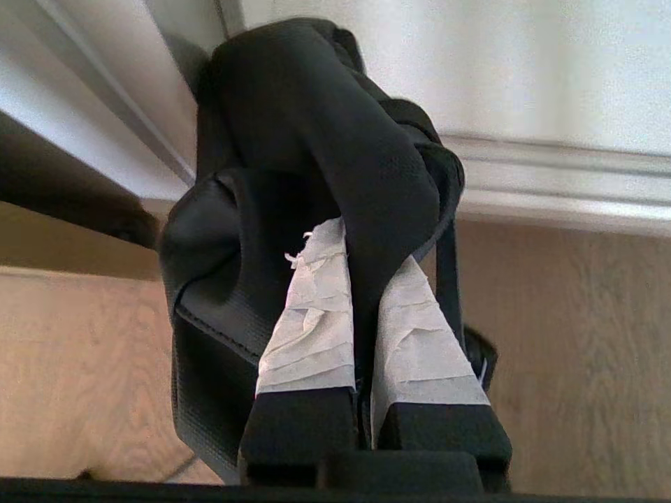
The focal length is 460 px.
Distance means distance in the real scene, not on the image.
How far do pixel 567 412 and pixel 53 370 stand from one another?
0.749 metres

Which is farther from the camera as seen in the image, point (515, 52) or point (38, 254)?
point (515, 52)

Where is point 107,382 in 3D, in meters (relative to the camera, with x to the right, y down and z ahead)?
(-0.321, 0.184, 0.618)

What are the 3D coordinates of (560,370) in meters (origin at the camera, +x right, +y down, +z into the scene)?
(0.339, 0.180, 0.693)

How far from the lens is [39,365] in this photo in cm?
61.0

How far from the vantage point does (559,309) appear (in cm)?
70.4

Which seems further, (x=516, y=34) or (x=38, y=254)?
(x=516, y=34)

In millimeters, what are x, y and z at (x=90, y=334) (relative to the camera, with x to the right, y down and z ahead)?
(-347, 118, 623)

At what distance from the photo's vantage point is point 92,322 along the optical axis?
62.5 cm

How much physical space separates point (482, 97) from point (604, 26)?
0.216 metres

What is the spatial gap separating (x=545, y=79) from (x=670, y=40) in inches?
7.94

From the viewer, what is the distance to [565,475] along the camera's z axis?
26.50 inches

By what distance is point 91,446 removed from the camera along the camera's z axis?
0.606 meters

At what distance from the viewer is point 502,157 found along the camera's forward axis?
64.4 cm

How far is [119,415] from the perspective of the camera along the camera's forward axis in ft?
2.015

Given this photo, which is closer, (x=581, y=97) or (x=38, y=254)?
(x=38, y=254)

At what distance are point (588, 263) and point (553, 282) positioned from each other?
65 mm

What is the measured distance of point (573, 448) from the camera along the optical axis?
0.680m

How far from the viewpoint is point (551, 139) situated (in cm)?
65.3

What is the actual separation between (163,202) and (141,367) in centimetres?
23.7

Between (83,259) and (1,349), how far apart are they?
1.148 ft
